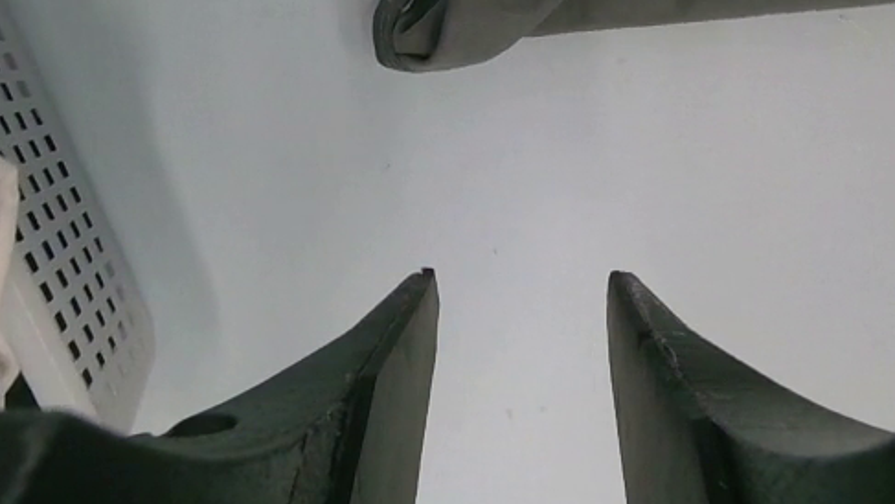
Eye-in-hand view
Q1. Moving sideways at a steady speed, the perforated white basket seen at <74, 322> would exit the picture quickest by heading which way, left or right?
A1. Left.

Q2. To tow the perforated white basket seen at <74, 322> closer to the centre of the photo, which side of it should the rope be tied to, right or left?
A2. Right.

